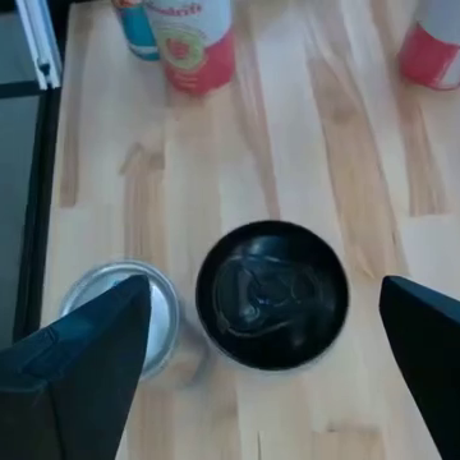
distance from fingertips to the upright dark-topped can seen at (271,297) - 4 cm
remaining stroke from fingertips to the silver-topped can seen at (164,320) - 5 cm
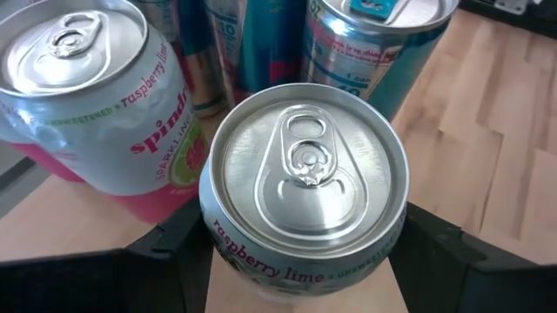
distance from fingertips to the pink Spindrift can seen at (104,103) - 8 cm
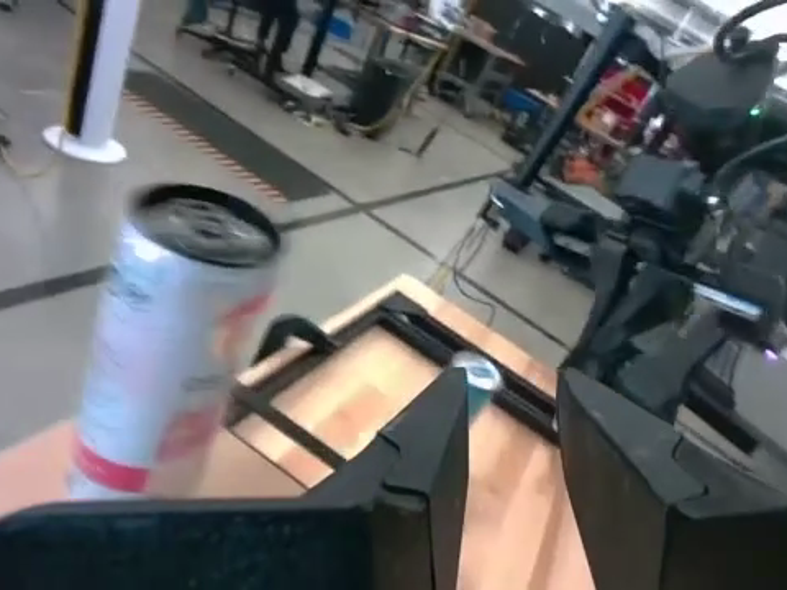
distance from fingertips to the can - 15 cm
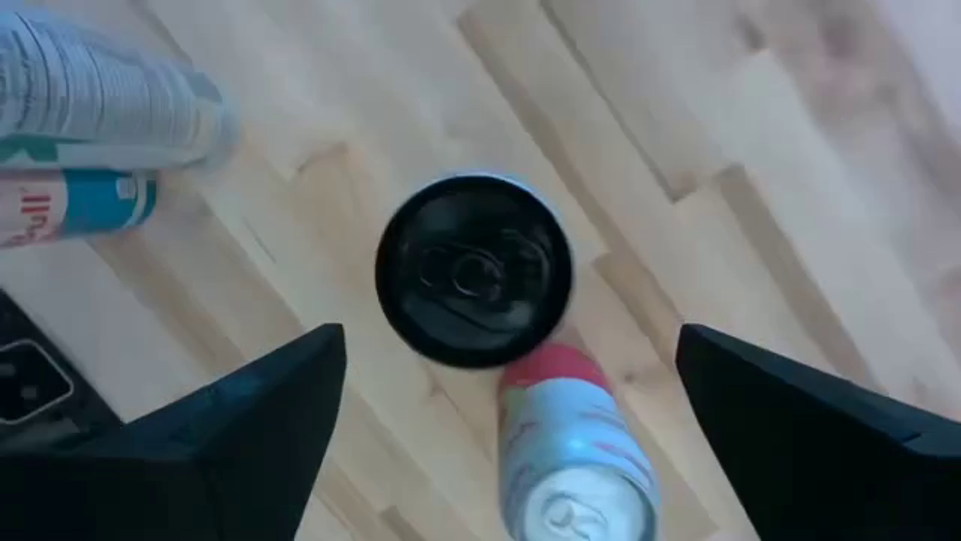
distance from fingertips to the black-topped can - 3 cm
